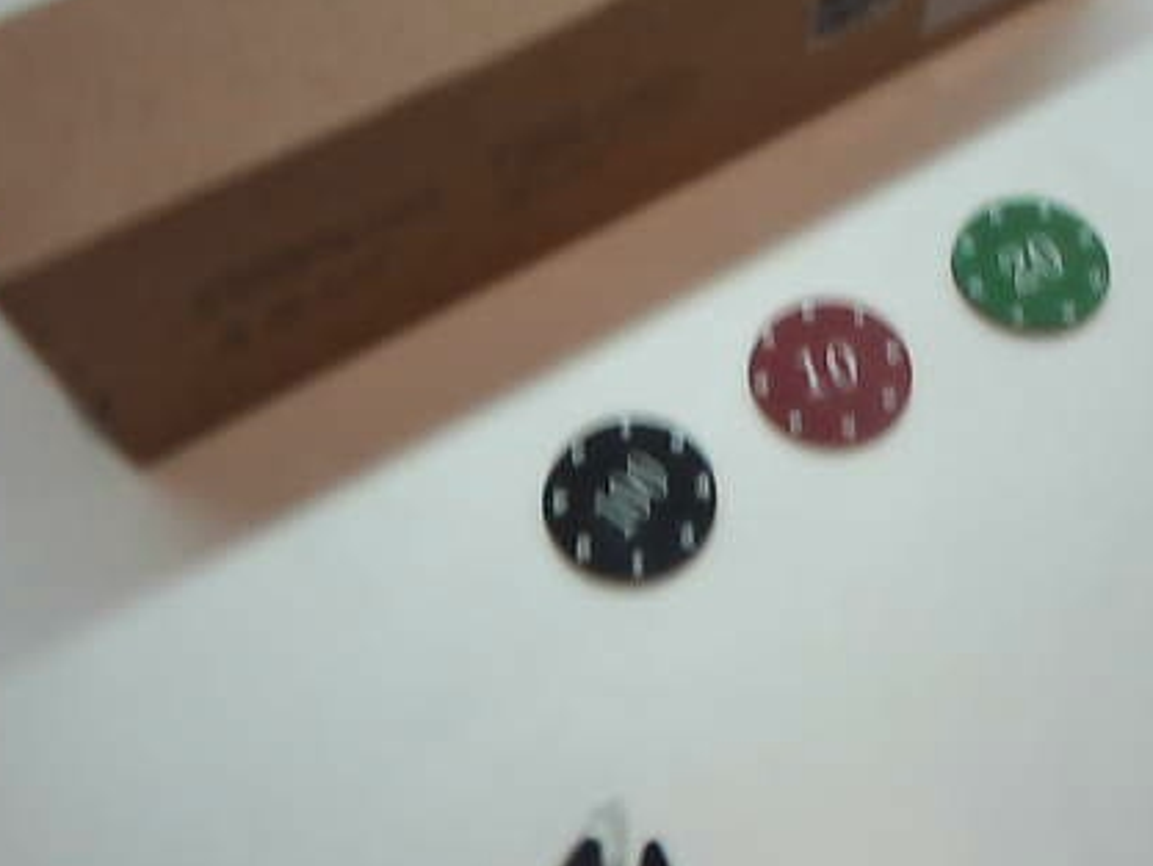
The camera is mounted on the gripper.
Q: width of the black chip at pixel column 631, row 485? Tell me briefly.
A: About 1.5 inches.
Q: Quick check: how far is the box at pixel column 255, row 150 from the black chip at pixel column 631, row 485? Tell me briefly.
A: It's about 4.0 inches.
